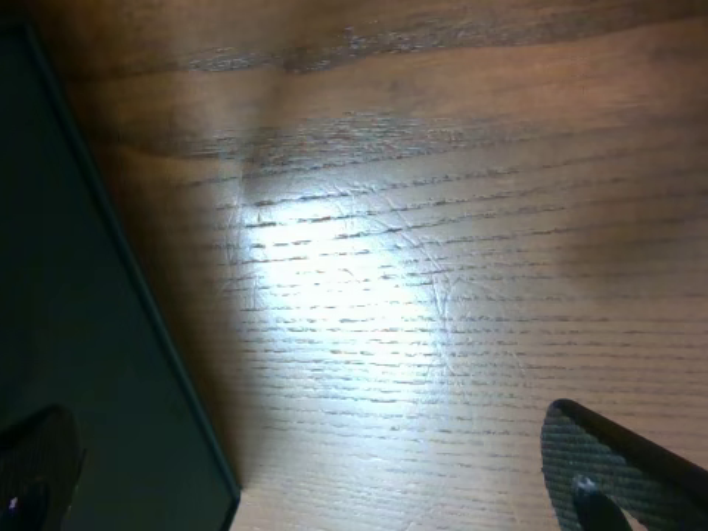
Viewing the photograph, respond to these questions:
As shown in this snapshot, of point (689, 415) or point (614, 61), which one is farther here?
point (689, 415)

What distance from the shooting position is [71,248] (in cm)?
11.3

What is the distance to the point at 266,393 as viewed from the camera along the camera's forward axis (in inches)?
6.13

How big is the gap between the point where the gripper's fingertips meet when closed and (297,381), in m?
0.056

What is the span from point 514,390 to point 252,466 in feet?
0.335

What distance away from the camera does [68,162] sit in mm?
113

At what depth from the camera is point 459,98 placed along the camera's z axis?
3.90 inches

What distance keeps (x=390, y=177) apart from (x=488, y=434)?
0.276ft

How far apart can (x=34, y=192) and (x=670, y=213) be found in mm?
138

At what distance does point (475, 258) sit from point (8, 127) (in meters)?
0.111

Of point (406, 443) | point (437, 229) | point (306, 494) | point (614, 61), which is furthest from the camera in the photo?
point (306, 494)

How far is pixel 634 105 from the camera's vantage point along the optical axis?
94mm

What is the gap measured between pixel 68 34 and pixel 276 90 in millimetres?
53

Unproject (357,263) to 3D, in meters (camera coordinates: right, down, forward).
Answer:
(0.001, -0.001, 0.123)

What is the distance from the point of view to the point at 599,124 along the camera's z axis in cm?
9.7

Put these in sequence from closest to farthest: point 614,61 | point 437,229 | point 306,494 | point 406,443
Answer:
1. point 614,61
2. point 437,229
3. point 406,443
4. point 306,494

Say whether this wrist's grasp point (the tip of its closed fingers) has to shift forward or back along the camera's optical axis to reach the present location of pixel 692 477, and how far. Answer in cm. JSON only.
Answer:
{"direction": "back", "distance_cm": 2.9}

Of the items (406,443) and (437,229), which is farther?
(406,443)

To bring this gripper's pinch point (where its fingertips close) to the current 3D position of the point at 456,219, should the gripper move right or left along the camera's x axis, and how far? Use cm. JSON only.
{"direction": "right", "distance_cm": 3.4}

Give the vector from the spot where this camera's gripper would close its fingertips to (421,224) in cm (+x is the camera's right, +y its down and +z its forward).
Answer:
(2.6, -4.4, 2.1)

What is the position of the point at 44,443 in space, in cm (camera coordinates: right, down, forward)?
(-5.6, 3.2, 8.1)

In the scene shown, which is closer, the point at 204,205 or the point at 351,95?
the point at 351,95

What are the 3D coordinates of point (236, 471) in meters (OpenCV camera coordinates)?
(-0.046, 0.080, 0.183)

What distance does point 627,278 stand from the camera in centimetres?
11.3

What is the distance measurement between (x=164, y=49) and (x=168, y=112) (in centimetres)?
1.4

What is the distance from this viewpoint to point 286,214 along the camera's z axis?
0.120 m

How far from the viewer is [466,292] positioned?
4.82 inches
